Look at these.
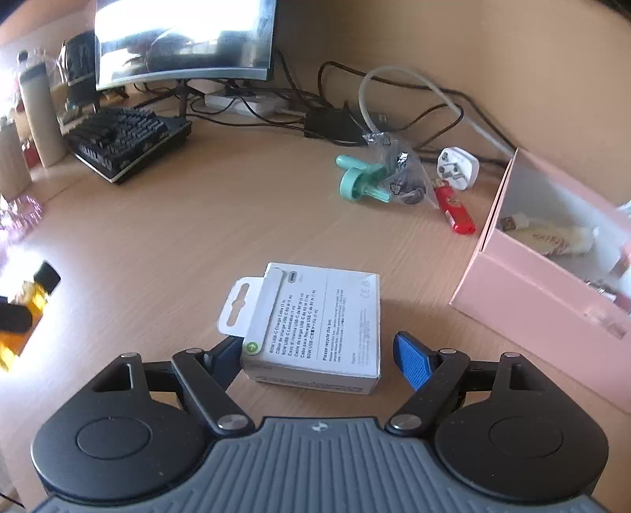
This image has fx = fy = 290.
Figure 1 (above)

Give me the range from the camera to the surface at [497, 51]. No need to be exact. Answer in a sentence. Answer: Measured from the camera, the surface at [497, 51] is 233 mm away.
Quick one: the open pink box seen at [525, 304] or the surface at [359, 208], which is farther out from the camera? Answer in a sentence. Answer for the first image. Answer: Seen from the camera, of the surface at [359, 208] and the open pink box seen at [525, 304] the further one is the surface at [359, 208].
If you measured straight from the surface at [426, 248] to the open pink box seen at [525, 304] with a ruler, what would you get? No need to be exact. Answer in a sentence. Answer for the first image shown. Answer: The estimated distance from the open pink box seen at [525, 304] to the surface at [426, 248] is 101 mm.
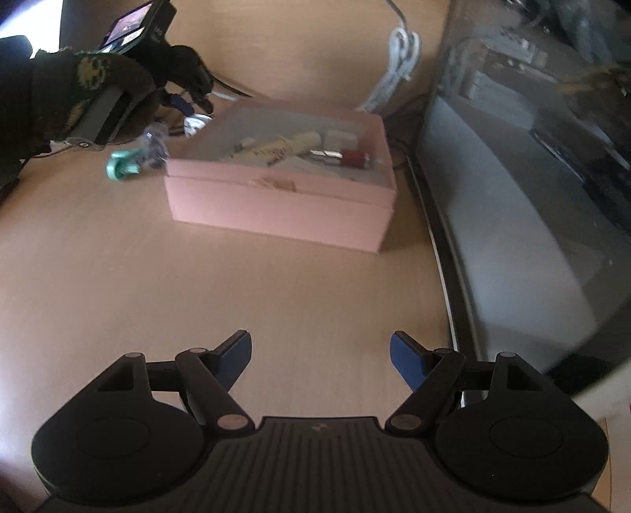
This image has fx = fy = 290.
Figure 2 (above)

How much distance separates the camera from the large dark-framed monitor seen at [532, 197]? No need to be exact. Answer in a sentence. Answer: Relative to the camera, the large dark-framed monitor seen at [532, 197] sits at a depth of 133 mm.
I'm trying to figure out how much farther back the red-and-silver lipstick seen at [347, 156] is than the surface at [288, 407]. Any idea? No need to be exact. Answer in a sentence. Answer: The distance from the camera to the red-and-silver lipstick seen at [347, 156] minus the distance to the surface at [288, 407] comes out to 183 mm.
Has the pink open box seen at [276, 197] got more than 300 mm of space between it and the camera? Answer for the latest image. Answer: no
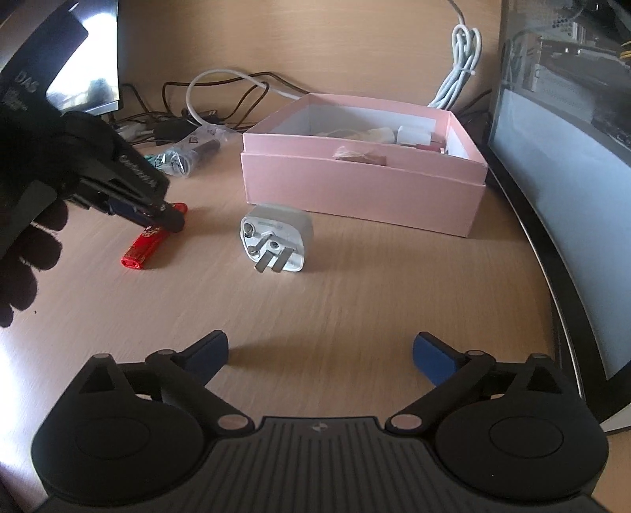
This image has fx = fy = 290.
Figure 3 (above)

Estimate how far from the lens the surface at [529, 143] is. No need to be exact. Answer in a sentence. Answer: The surface at [529, 143] lies at roughly 210 mm from the camera.
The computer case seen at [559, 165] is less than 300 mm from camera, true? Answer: yes
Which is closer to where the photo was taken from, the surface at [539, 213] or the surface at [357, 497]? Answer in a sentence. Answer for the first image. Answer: Of the two, the surface at [539, 213] and the surface at [357, 497], the one nearest the camera is the surface at [357, 497].
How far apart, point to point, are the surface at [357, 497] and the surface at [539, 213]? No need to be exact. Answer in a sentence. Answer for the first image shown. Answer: The direct distance between the surface at [357, 497] and the surface at [539, 213] works out to 335 mm.
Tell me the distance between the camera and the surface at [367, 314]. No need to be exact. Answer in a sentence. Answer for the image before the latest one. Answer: The distance from the camera to the surface at [367, 314] is 224 mm.
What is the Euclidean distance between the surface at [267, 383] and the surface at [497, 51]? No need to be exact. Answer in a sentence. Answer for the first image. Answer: The surface at [497, 51] lies at a distance from the surface at [267, 383] of about 411 mm.
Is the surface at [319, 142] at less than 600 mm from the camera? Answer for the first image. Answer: yes
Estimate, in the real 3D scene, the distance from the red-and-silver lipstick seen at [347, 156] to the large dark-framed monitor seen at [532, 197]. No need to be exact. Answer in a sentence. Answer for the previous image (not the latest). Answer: As the crow flies, the red-and-silver lipstick seen at [347, 156] to the large dark-framed monitor seen at [532, 197] is 255 mm.
